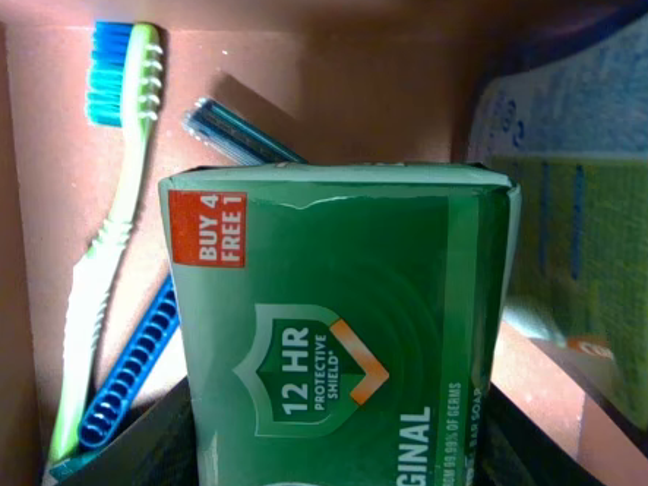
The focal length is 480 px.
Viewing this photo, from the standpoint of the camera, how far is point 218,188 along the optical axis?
0.068 meters

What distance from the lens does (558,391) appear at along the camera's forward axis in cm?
15.9

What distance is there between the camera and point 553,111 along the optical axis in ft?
0.271

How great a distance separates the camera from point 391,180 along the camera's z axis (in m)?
0.068

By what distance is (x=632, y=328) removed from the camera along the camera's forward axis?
0.061m

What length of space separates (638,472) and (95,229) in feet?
0.581

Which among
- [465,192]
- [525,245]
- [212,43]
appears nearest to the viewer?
[465,192]

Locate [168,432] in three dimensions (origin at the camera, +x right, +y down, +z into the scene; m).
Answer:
(-0.023, 0.029, 0.072)

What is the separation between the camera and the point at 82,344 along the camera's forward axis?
0.148 meters

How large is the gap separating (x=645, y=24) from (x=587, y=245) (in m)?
0.031

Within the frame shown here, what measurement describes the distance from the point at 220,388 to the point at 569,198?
6.3 centimetres

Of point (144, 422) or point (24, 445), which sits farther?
point (24, 445)

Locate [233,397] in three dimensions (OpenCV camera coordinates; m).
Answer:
(-0.014, 0.024, 0.073)

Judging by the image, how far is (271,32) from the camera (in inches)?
5.44

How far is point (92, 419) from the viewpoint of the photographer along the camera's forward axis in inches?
6.00

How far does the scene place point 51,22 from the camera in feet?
0.441

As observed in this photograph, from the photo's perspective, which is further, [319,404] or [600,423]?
[600,423]

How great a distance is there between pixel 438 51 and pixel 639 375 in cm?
10.7

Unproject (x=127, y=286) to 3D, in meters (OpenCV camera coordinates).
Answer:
(-0.062, 0.014, 0.151)

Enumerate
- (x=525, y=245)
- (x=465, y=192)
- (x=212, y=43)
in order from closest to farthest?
(x=465, y=192) → (x=525, y=245) → (x=212, y=43)

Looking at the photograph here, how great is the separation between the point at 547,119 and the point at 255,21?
8.4 centimetres
